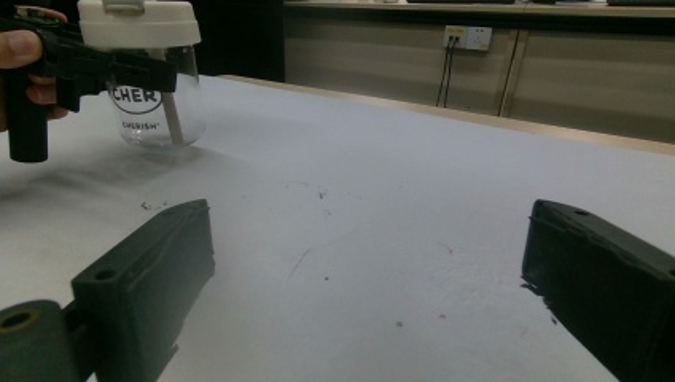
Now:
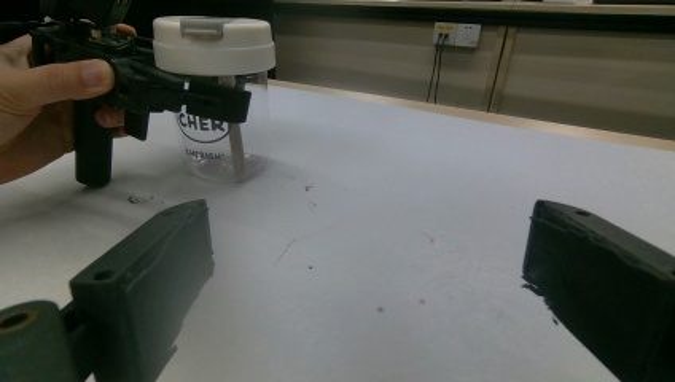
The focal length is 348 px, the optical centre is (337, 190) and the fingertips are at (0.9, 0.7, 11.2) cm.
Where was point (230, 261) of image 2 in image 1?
[243, 270]
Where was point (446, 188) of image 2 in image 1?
[462, 197]
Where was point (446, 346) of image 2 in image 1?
[469, 364]
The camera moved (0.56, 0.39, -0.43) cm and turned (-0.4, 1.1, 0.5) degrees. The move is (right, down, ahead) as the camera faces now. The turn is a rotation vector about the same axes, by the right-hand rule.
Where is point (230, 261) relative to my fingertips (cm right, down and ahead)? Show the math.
In image 1: (243, 270)
Lens distortion: small
Without the rotation = (243, 270) rotated by (0.4, -1.1, -0.5) degrees = (237, 269)
Disparity in y = 269 - 261 = 8 px, too small to triangulate
Depth: about 20.0 cm
Right of the camera = (x - centre x) * depth / focal length = (230 - 337) * 20.0 / 348 = -6.1 cm
Down from the camera = (y - centre y) * depth / focal length = (261 - 190) * 20.0 / 348 = 4.1 cm
Offset = (right, down, depth) - fingertips = (-6.1, 4.1, 20.0) - (0.9, 0.7, 11.2) = (-7.0, 3.4, 8.8) cm
Would closing now pinch that exact spot? no
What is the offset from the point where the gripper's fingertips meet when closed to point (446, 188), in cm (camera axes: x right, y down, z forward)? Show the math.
In image 1: (462, 197)
Lens distortion: small
Without the rotation = (462, 197) rotated by (0.4, -1.1, -0.5) degrees = (455, 193)
Disparity in x = 455 - 446 = 9 px, too small to triangulate
Depth: about 26.7 cm
Right of the camera = (x - centre x) * depth / focal length = (446 - 337) * 26.7 / 348 = 8.4 cm
Down from the camera = (y - centre y) * depth / focal length = (188 - 190) * 26.7 / 348 = -0.2 cm
Offset = (right, down, depth) - fingertips = (8.4, -0.2, 26.7) - (0.9, 0.7, 11.2) = (7.5, -0.9, 15.5) cm
Would closing now pinch that exact spot? no
